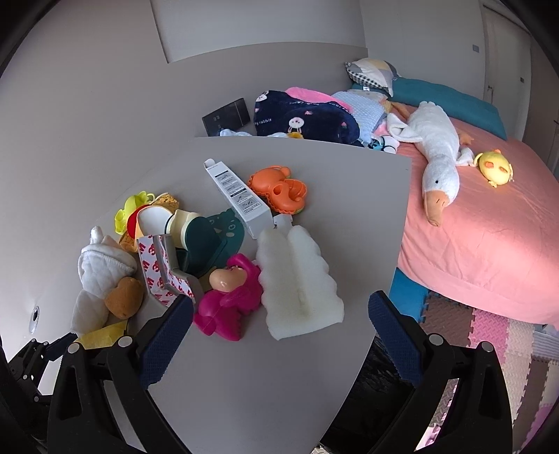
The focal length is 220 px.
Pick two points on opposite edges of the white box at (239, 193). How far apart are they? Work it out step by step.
True span ~ 2.7 cm
Edges: (228, 202), (248, 187)
Span in the image = sqrt((248 - 228)**2 + (202 - 187)**2) = 25 px
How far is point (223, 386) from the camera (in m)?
0.123
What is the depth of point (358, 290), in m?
0.157
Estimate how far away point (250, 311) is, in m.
0.152
